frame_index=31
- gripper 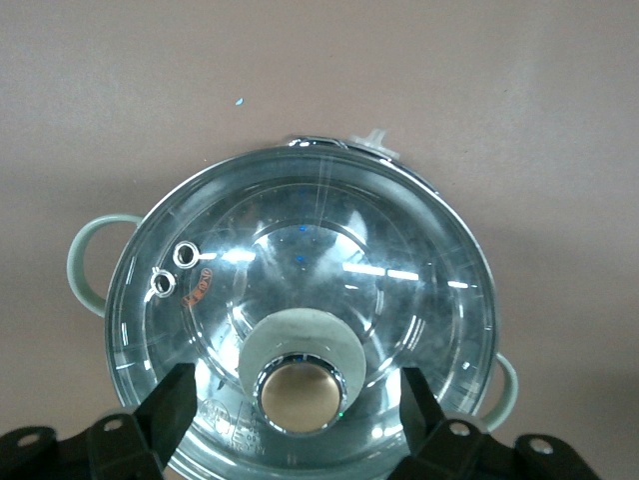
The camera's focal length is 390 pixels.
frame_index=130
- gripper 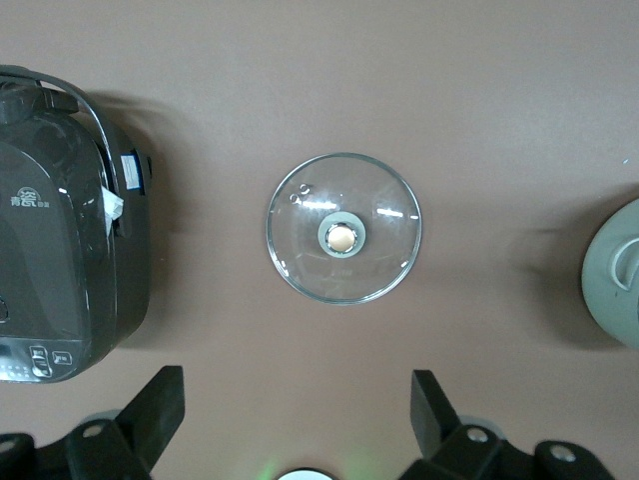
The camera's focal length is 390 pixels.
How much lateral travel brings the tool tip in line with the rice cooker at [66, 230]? Left by 27.4 cm
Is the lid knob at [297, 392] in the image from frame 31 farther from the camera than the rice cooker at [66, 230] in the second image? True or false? False
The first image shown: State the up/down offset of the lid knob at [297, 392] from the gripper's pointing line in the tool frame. Down by 0.7 cm
